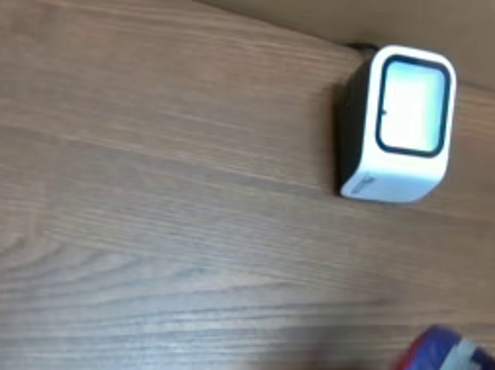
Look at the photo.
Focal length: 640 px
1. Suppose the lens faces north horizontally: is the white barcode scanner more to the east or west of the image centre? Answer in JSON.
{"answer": "east"}
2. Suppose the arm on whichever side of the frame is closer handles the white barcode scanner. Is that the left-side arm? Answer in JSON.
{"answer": "no"}
